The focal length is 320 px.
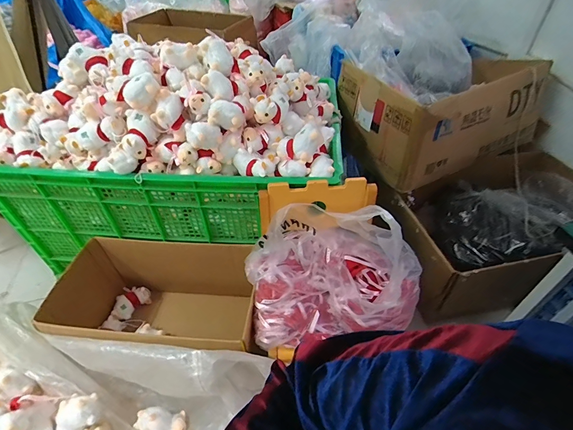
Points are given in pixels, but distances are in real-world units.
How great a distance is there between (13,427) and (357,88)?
1.249 metres

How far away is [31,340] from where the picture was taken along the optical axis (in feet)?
2.526

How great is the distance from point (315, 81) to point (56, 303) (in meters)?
0.968

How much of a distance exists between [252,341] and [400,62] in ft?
3.500

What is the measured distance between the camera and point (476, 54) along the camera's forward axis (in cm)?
137.6

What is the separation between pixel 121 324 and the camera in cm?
103.1

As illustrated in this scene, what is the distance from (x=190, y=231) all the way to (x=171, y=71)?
435 mm

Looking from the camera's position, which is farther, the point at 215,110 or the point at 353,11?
the point at 353,11

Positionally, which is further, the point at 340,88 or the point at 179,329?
the point at 340,88

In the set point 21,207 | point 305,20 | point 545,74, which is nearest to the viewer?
point 21,207

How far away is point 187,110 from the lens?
2.689 feet

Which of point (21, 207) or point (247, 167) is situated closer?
point (247, 167)

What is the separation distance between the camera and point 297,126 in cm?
81.5

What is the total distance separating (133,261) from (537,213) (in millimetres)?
1315

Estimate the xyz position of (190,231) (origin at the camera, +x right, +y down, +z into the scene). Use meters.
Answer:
(-0.282, 0.047, 0.938)

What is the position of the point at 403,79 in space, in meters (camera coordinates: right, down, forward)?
(0.389, -0.452, 1.066)

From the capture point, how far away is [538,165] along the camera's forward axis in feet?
3.838

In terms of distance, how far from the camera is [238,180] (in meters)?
0.799

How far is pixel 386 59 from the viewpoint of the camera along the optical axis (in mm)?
1134

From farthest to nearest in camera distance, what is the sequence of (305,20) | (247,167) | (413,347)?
(305,20) > (247,167) > (413,347)

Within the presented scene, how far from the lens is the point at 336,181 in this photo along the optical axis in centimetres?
78.6

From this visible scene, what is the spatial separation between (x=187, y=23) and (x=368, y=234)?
6.607ft

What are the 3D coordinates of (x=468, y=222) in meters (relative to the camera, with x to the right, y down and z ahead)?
(0.629, 0.026, 1.104)
